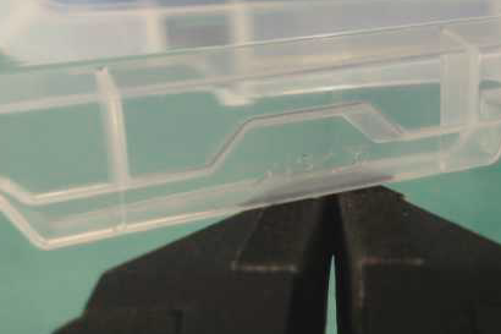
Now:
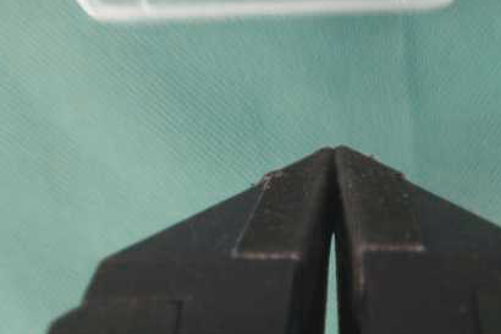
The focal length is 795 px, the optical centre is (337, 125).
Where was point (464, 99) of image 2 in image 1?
out of view
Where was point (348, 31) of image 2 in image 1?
out of view
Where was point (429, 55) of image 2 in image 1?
out of view
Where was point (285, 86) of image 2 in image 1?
out of view
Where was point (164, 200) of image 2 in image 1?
out of view
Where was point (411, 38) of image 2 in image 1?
out of view
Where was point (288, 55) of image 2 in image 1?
out of view
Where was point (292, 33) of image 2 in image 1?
out of view
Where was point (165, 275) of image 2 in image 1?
on the gripper
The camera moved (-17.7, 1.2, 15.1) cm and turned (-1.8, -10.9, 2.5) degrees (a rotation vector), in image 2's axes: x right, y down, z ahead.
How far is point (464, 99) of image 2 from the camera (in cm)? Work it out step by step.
In image 1: out of view, so can't triangulate
Depth ≈ 20.6 cm
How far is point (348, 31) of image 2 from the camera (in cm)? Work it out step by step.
In image 1: out of view, so can't triangulate
Depth ≈ 20.1 cm
